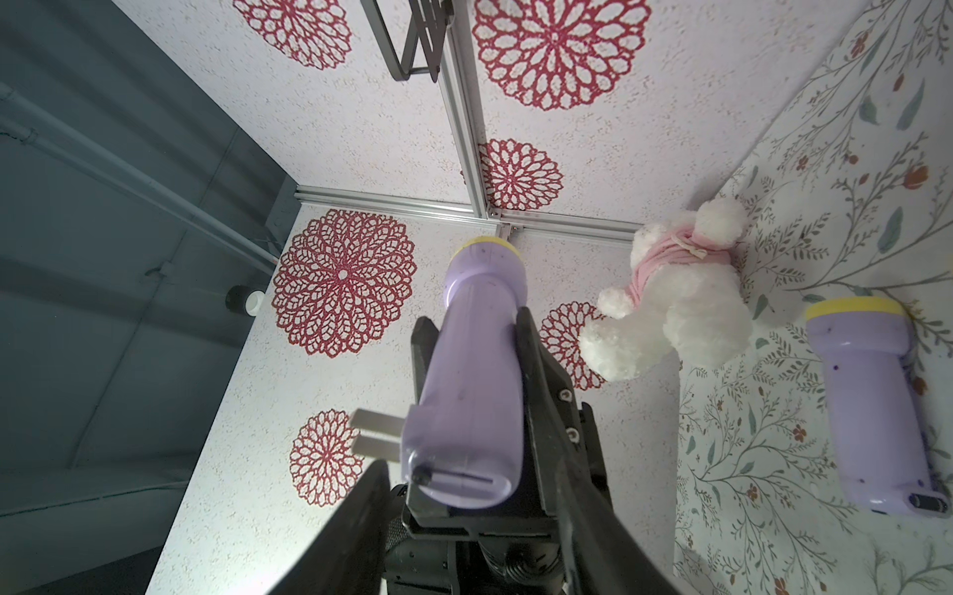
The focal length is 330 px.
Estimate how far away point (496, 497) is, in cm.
9.8
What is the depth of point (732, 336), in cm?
31.5
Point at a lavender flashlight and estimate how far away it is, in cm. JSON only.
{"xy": [461, 437], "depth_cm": 9.5}
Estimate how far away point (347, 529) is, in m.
0.068
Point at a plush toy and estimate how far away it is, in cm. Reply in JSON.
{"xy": [680, 306], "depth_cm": 34.5}
